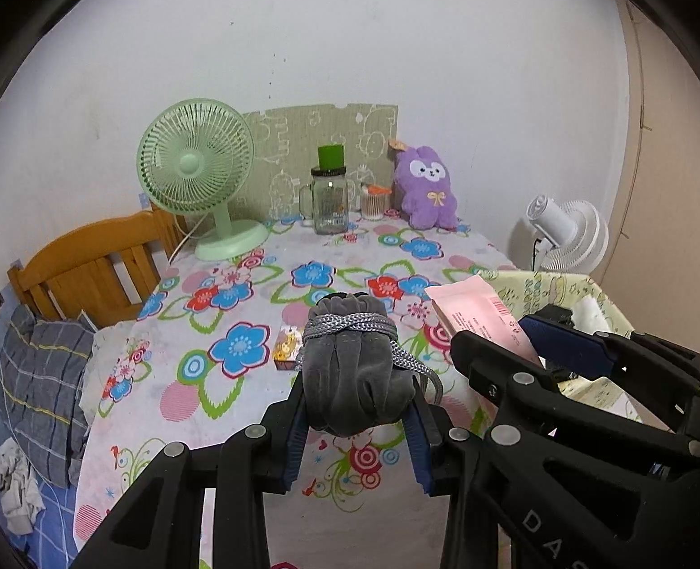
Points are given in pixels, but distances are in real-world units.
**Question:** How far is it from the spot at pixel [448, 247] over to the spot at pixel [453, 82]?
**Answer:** 18.1 in

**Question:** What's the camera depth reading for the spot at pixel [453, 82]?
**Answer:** 21.2 in

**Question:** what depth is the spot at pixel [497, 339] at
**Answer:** 4.5 in

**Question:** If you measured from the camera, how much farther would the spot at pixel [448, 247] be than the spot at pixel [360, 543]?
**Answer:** 15.2 in

